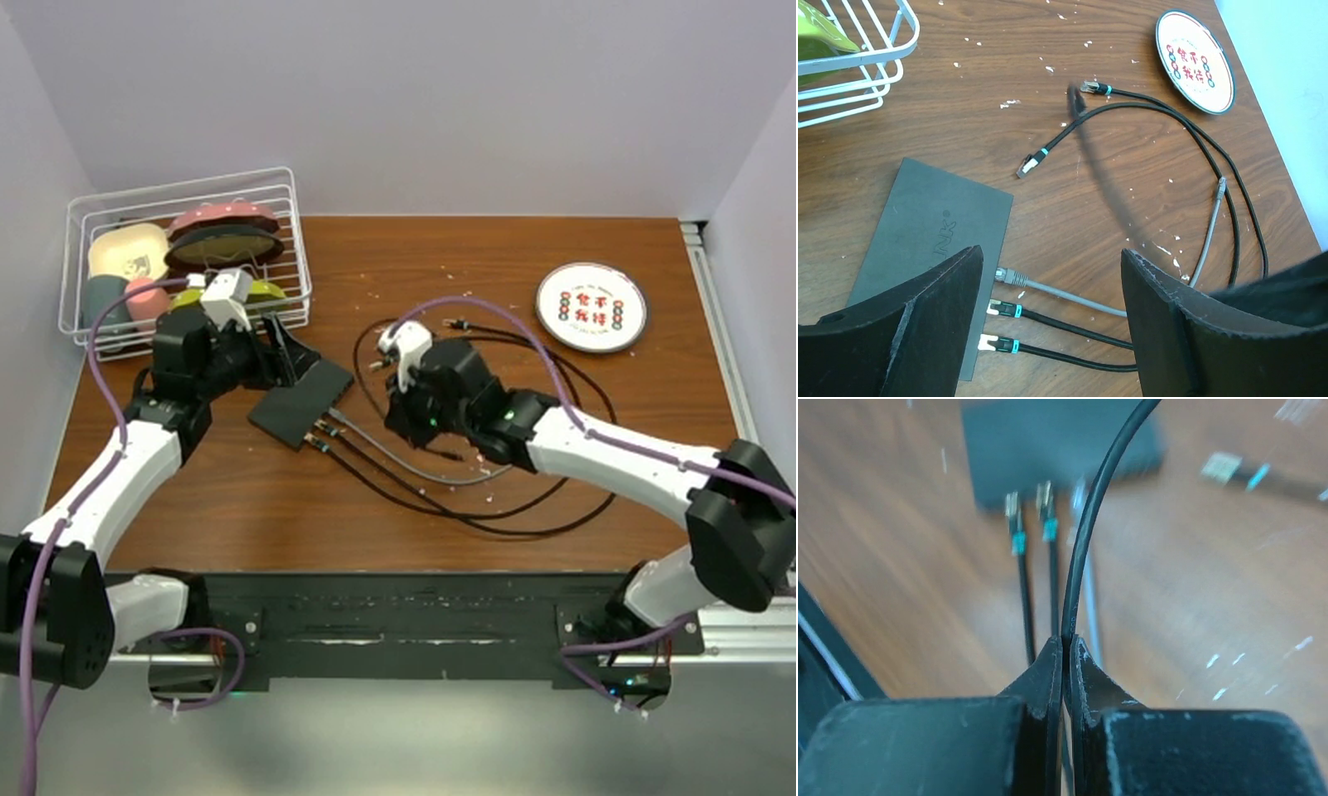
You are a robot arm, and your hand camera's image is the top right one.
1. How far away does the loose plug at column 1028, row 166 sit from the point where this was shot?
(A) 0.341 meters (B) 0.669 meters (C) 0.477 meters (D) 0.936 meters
A
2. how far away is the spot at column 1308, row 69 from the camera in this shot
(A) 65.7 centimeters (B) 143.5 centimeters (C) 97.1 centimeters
A
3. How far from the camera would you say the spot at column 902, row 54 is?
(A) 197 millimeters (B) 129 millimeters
A
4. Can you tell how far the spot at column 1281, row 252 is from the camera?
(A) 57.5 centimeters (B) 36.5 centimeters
A
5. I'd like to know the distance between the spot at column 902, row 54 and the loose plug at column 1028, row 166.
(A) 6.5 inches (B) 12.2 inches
A
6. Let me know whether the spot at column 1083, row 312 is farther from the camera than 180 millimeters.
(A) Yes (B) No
A
